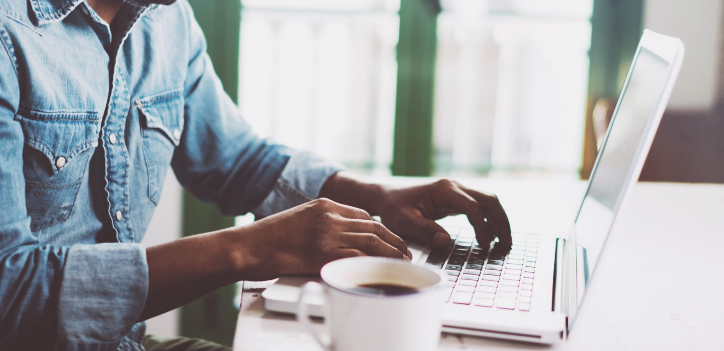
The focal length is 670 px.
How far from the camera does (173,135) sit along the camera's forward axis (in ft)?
3.29

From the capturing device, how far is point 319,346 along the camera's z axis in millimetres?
548

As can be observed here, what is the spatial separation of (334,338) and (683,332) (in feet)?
1.15

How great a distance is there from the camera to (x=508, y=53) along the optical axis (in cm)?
242

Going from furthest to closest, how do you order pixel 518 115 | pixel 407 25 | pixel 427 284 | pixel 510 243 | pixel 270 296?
1. pixel 518 115
2. pixel 407 25
3. pixel 510 243
4. pixel 270 296
5. pixel 427 284

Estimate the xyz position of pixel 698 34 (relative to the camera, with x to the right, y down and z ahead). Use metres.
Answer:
(0.99, -0.42, 2.02)

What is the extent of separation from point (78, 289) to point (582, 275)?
1.56 ft

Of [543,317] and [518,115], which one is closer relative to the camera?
[543,317]

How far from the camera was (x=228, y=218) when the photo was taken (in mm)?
2059

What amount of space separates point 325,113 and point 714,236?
1475 mm

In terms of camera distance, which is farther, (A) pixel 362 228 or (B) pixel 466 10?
(B) pixel 466 10

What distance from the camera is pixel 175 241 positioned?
0.64m

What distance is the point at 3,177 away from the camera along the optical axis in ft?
2.08

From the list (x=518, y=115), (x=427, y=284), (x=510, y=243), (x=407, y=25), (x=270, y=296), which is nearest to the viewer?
(x=427, y=284)

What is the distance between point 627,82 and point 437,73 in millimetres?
1116

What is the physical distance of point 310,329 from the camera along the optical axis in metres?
0.47

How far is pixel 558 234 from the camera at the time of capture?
0.95 metres

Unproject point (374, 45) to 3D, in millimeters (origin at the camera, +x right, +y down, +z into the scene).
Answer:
(41, -444, 2306)

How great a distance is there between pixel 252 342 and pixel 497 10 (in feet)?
5.70

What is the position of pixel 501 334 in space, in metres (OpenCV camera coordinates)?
(0.12, 0.13, 0.56)

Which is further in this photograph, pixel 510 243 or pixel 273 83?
pixel 273 83

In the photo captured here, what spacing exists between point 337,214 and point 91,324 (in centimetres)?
25

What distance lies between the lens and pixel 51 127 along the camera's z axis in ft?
2.42
